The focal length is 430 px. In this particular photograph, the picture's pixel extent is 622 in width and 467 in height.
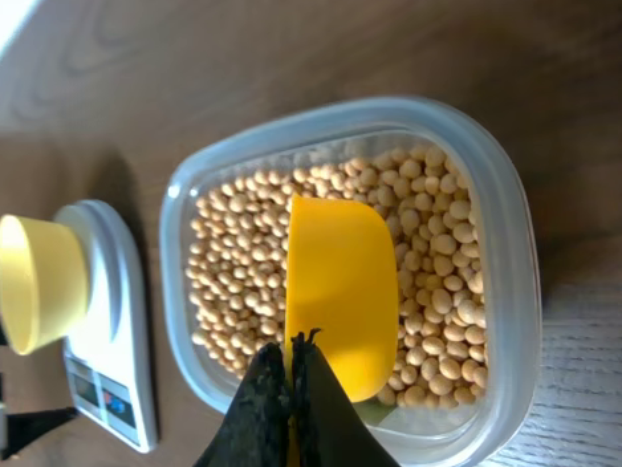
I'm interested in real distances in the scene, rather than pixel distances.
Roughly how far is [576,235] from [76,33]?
1.590 feet

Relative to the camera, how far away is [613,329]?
15.9 cm

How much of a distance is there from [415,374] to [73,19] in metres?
0.490

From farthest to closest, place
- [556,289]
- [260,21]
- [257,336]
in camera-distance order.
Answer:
[260,21]
[257,336]
[556,289]

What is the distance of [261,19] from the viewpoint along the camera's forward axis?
258 mm

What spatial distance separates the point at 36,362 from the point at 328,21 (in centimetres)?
60.2

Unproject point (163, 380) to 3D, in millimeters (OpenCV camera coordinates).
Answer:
(-125, 125, 357)

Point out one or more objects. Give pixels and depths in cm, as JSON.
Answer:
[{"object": "tub", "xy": [512, 259], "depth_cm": 11.2}, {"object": "yellow scoop", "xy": [344, 285], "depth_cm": 11.3}]

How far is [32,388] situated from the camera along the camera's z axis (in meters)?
0.593

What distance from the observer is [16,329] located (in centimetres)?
37.1

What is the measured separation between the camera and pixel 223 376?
19.7 centimetres

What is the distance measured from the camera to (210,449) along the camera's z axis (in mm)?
59

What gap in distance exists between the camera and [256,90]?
0.264 metres

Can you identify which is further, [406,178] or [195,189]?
[195,189]

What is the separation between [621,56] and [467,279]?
0.303ft

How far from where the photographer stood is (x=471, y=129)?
0.382 ft

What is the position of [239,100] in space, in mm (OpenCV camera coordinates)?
(-47, -86, 274)

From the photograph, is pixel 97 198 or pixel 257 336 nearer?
pixel 257 336
